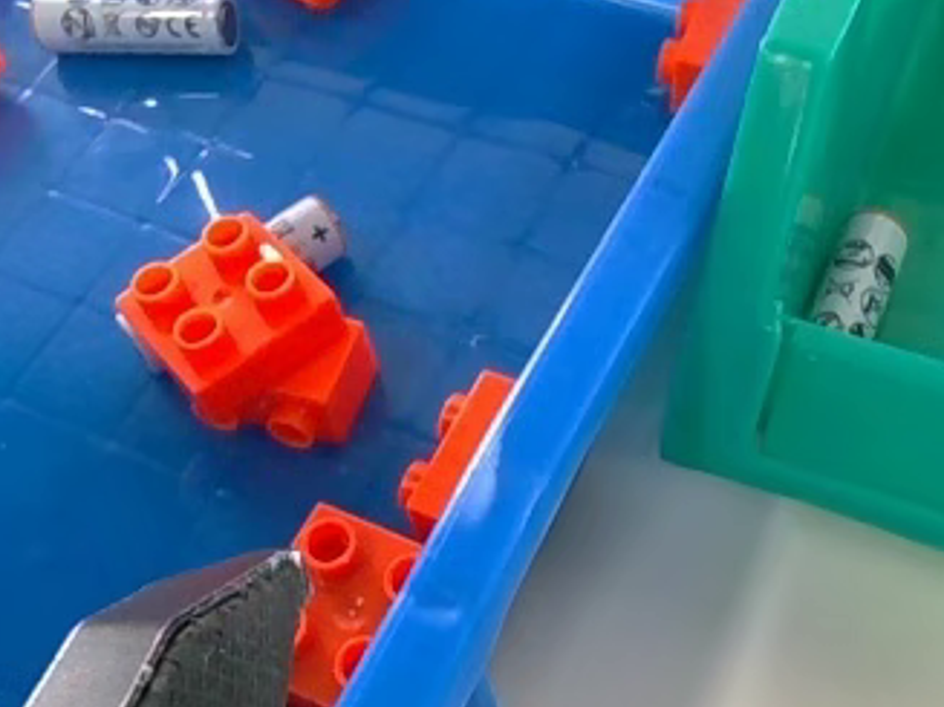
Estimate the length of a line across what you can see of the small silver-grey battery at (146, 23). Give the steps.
True size ≈ 4.8 cm
Edges: (33, 23), (238, 23)
Size in the image = 238 - 33 = 205 px
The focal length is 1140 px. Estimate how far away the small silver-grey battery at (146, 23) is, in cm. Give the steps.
Distance = focal length * true size / size in the image = 1140 * 4.8 / 205 = 26.7 cm
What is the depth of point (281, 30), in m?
0.282
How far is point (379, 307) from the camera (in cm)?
23.9
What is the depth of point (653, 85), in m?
0.269
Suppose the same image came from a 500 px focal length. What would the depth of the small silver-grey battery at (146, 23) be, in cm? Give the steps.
Distance = focal length * true size / size in the image = 500 * 4.8 / 205 = 11.7 cm
